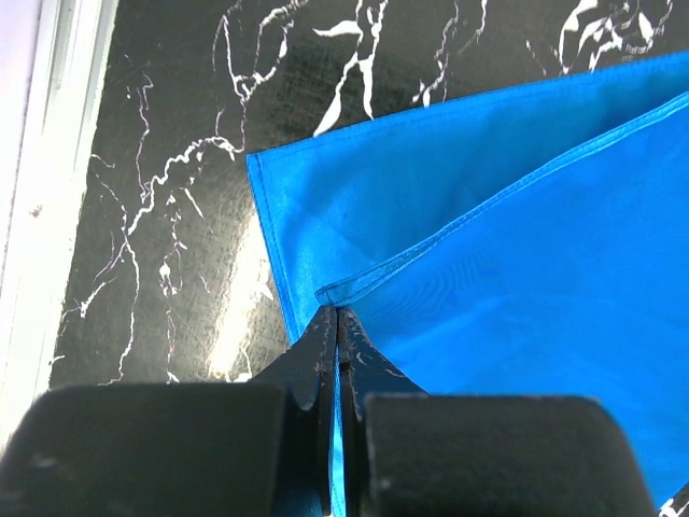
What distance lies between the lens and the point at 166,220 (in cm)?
23.5

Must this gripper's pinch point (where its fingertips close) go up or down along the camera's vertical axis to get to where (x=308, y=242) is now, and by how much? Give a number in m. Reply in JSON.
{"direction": "up", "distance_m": 0.030}

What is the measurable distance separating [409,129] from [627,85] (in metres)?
0.115

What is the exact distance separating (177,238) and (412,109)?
0.148m

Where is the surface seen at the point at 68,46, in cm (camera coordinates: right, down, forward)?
(-14.1, -11.0, 21.1)

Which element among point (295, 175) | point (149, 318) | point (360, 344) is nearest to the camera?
point (360, 344)

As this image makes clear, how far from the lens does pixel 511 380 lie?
261 mm

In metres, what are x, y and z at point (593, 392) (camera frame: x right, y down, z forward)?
(0.157, 0.082, 0.263)

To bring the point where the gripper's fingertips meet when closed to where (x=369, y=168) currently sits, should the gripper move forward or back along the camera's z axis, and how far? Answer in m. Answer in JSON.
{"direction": "forward", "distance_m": 0.077}

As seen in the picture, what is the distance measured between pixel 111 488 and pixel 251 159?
0.210 m

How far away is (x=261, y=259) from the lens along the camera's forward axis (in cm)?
24.1

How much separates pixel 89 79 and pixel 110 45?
0.020 metres

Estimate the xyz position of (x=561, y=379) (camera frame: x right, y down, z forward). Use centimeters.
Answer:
(13.5, 7.3, 26.0)

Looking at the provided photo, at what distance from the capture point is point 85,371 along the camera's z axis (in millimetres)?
260

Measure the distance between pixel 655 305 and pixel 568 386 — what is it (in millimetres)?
70

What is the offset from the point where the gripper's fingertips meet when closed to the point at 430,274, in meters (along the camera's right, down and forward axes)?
(0.051, -0.013, 0.095)

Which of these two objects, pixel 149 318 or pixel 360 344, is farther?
pixel 149 318

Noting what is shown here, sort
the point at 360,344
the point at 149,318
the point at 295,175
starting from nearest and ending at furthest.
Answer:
the point at 360,344, the point at 295,175, the point at 149,318

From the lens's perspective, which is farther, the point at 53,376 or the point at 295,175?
the point at 53,376

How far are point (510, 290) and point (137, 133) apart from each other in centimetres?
22.6

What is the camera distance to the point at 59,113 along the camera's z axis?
0.717ft

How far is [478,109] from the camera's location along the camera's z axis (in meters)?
0.219

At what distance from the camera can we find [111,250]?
23.9 cm

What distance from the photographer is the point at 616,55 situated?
0.213 m

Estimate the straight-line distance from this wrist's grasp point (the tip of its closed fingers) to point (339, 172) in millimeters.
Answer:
103

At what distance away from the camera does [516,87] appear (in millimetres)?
217

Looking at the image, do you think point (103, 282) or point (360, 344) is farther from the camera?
point (103, 282)
